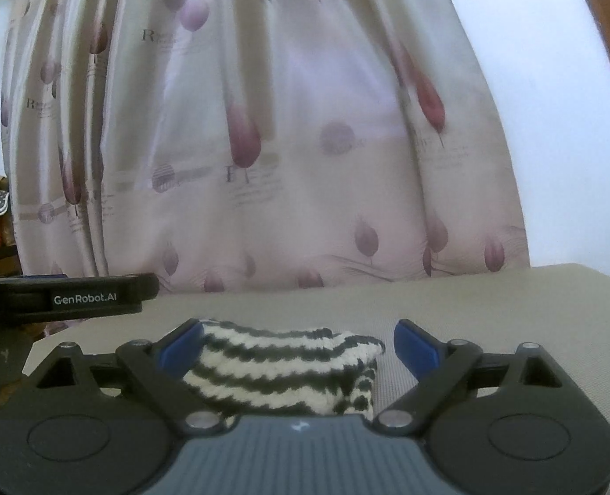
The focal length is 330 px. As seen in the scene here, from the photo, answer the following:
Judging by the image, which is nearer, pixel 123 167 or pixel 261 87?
pixel 261 87

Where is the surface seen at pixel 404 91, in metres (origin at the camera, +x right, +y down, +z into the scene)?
(0.197, -0.308, 0.572)

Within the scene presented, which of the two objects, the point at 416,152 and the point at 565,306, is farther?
the point at 416,152

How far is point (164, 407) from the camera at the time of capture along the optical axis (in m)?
0.058

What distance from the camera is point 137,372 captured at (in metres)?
0.069

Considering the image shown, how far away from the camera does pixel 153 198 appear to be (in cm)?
79.2

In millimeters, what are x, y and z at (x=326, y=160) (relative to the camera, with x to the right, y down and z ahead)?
(47, -188, 691)

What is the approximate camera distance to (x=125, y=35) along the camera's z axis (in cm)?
67.5

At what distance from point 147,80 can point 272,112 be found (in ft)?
1.326

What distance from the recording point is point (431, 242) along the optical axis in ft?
2.174

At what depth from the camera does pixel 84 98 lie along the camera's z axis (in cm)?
77.4

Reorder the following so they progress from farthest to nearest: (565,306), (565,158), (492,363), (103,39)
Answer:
(103,39)
(565,158)
(565,306)
(492,363)

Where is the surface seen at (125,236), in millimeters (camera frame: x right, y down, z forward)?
(-491, -30, 798)

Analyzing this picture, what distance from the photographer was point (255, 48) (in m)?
0.646

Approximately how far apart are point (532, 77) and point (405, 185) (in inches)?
16.87

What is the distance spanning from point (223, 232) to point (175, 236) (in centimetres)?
15.5

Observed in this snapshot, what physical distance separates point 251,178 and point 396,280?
38.5 cm

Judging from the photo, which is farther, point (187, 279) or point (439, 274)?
point (187, 279)

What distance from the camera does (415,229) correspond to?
675mm

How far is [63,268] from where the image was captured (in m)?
0.897

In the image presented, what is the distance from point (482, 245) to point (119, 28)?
3.640ft

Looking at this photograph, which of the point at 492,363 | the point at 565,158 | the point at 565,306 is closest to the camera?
the point at 492,363

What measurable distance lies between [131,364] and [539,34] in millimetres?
935
